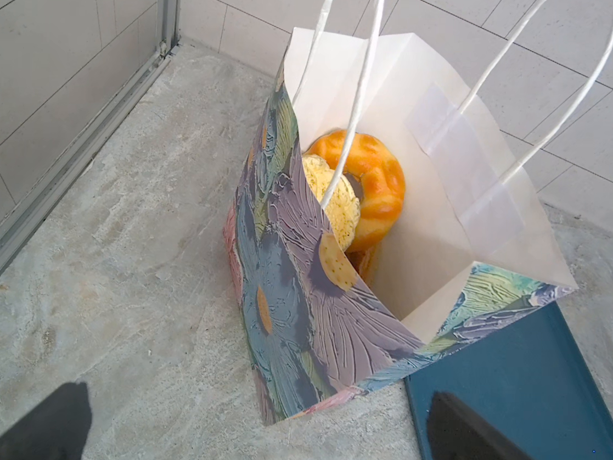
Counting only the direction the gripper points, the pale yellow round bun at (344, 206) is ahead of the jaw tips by 22.8 cm.
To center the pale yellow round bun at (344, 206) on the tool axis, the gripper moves 7.9 cm right and 7.4 cm down.
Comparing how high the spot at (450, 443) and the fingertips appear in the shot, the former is lower.
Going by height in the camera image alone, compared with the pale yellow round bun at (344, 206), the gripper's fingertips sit lower.
